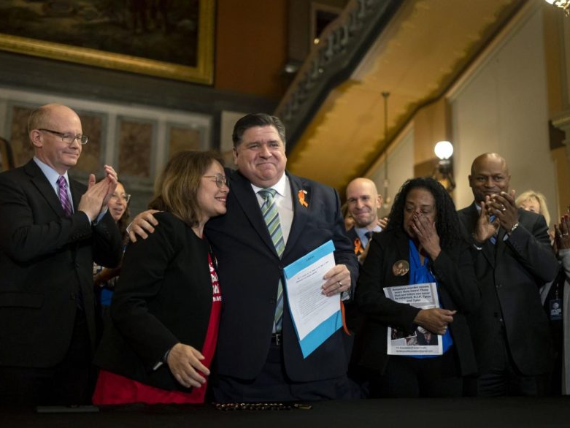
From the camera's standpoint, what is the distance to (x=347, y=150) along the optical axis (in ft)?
32.2

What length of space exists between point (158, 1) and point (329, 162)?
434cm

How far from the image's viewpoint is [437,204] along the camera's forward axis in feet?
9.69

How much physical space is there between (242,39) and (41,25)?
3.49 metres

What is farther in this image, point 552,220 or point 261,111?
point 261,111

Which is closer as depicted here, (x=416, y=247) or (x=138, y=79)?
(x=416, y=247)

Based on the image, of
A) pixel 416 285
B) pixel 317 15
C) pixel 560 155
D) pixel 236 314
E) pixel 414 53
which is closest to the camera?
pixel 236 314

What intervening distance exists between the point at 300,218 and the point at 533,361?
136cm

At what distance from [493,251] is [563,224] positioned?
14.6 inches

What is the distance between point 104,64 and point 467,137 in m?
6.01

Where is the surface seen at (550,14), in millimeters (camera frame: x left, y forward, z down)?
(-2971, 7084, -2226)

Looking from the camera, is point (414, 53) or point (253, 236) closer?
point (253, 236)

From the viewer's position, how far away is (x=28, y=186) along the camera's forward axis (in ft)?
7.66

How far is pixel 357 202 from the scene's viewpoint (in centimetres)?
424

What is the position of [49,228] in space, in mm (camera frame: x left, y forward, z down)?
(835, 2193, 53)

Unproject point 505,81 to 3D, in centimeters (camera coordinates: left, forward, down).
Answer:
(-271, 778, -163)

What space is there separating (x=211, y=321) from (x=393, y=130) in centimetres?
785

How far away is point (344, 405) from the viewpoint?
60.6 inches

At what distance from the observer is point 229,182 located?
7.91 ft

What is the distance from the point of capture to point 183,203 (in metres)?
2.22

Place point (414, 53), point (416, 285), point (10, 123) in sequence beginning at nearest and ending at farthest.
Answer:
point (416, 285) → point (414, 53) → point (10, 123)

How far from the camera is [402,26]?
25.2ft

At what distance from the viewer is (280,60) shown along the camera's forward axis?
1171cm
